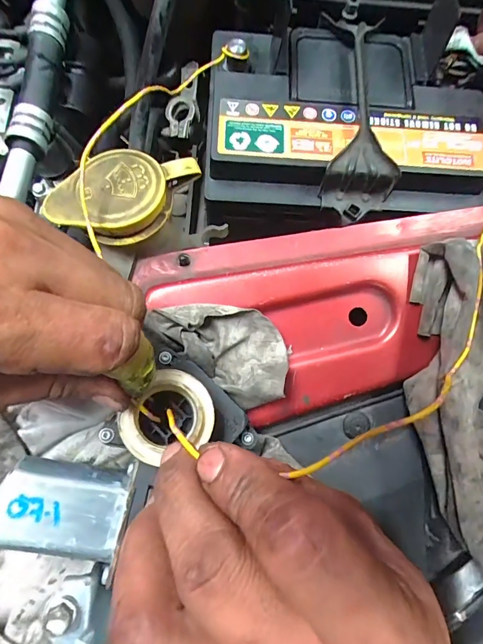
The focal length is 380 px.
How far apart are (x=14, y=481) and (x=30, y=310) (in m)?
0.101

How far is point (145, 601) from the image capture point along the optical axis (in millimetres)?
103

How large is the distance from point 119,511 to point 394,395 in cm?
17.3

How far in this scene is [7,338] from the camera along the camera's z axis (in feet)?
0.354

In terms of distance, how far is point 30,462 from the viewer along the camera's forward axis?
0.576 ft

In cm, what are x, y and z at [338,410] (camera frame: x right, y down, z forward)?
(6.2, 5.6, 24.4)

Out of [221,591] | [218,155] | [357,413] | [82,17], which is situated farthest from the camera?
[82,17]

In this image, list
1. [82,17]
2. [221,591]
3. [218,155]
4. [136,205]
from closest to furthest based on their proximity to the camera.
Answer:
[221,591] < [136,205] < [218,155] < [82,17]

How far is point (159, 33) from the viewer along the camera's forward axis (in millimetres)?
318

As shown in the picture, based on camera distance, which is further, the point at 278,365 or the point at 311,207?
the point at 311,207

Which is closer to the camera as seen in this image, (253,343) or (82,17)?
(253,343)

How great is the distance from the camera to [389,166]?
0.905ft

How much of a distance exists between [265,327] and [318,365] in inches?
1.62

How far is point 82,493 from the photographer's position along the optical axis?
6.80 inches

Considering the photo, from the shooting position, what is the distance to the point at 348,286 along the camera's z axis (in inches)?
9.18

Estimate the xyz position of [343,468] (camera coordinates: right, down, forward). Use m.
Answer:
(0.064, 0.091, 0.237)

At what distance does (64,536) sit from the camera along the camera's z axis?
0.545 ft

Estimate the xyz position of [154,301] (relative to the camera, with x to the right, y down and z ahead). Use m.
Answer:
(-0.053, -0.013, 0.229)

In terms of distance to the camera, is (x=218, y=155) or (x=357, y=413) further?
(x=218, y=155)

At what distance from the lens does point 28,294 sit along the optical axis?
4.49 inches

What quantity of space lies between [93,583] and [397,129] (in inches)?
13.52

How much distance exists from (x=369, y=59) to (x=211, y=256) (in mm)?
219

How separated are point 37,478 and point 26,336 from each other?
94mm
